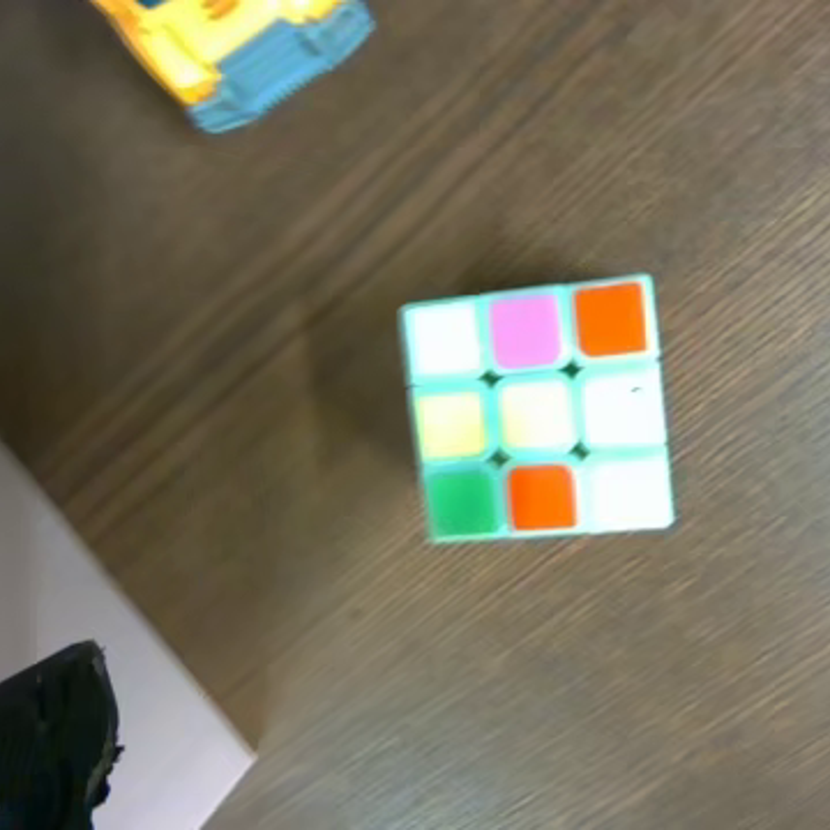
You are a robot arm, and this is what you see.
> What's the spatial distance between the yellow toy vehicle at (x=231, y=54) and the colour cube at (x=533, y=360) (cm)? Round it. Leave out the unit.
11
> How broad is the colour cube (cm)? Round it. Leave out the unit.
6
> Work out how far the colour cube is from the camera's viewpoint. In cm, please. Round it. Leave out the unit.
17
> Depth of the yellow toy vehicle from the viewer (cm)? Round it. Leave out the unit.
19
